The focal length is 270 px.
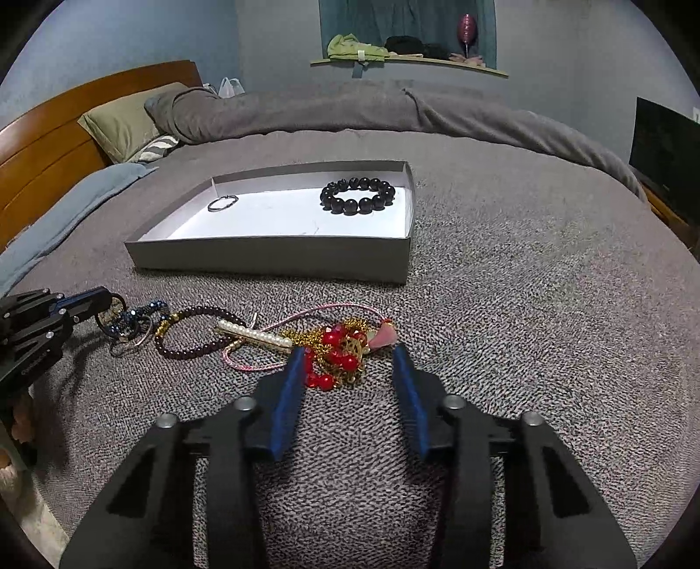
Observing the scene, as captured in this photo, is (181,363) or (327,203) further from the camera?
(327,203)

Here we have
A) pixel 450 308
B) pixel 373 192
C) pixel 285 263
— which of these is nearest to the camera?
pixel 450 308

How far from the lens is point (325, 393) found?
0.123m

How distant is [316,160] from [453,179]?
24.5 centimetres

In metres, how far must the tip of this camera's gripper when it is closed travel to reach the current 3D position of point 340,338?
0.014

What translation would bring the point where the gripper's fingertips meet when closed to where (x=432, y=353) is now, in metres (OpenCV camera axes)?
(0.044, -0.002, 0.004)

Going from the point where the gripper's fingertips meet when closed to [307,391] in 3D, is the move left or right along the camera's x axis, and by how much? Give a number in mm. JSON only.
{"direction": "left", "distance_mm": 20}

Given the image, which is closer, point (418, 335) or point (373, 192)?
point (418, 335)

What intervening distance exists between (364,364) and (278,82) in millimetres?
2524

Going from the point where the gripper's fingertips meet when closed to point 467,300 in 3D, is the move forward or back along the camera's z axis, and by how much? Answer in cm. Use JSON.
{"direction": "forward", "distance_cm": 3.1}

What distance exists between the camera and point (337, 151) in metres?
0.485

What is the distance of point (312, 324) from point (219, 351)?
6.1cm

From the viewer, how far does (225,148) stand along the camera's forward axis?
25.96 inches

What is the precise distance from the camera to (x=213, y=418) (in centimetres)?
6.9

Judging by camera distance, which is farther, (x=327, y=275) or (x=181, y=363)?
(x=327, y=275)

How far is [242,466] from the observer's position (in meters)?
0.052

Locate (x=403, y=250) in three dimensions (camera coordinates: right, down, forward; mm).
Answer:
(36, -23, 167)

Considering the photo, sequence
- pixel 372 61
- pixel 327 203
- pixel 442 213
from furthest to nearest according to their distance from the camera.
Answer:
pixel 372 61 > pixel 327 203 > pixel 442 213

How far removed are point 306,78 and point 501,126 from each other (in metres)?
1.951

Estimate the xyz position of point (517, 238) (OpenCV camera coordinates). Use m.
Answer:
(0.161, -0.046, 0.214)

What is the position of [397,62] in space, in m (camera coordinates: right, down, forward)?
(0.405, -1.780, 1.559)

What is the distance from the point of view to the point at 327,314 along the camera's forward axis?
6.61 inches

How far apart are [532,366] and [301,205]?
278 mm

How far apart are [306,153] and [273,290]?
414 millimetres

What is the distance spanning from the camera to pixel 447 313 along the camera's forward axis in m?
0.154

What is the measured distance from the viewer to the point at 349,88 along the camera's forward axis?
3.054 ft

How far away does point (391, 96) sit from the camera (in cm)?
61.8
